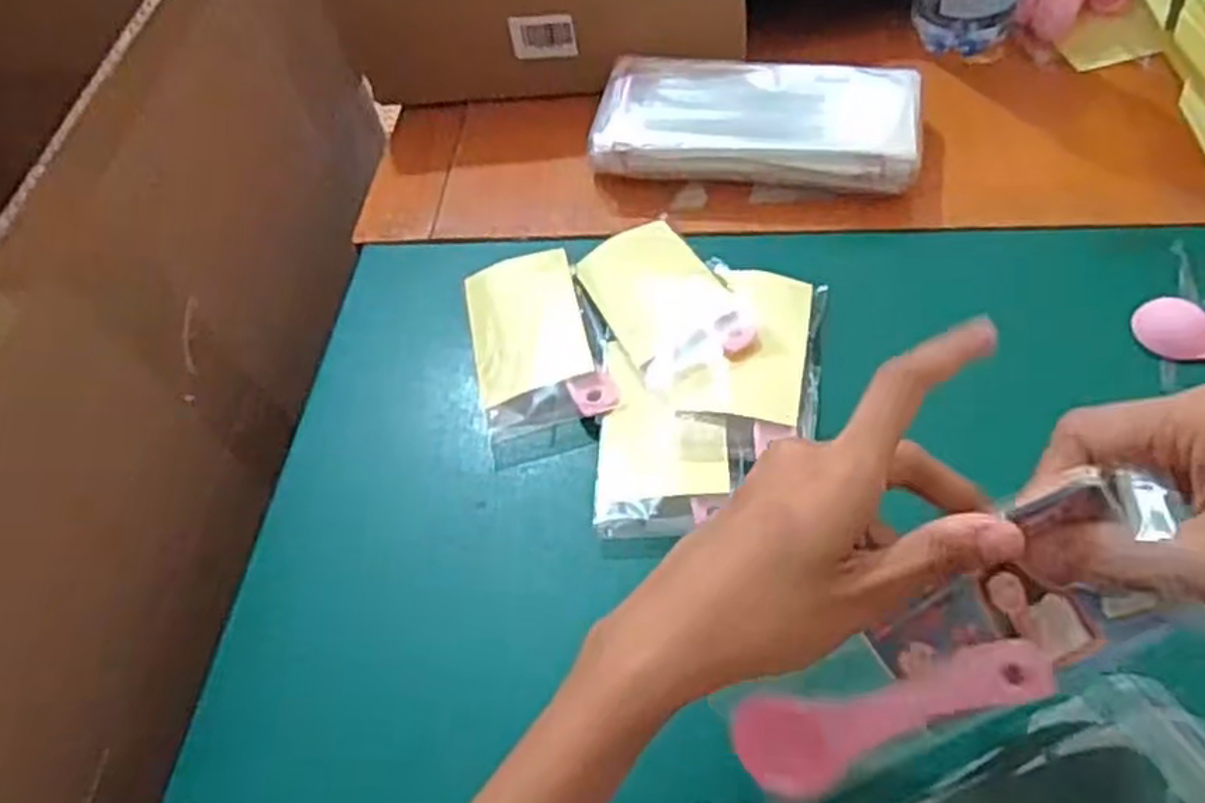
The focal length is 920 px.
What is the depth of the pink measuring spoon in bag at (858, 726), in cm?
30.5
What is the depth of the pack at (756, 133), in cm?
56.1
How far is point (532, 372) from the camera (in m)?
0.478
